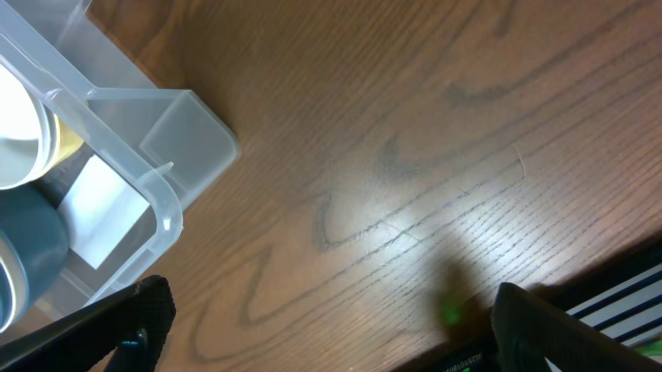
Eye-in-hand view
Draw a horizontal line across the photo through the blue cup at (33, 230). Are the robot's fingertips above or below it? below
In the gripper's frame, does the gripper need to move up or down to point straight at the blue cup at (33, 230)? down
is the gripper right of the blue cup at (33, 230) yep
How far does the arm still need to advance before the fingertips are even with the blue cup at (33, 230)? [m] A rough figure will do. 0.18 meters
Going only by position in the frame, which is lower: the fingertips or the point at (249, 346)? the point at (249, 346)
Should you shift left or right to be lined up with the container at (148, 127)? left
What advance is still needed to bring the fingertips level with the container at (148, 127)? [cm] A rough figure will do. 22 centimeters
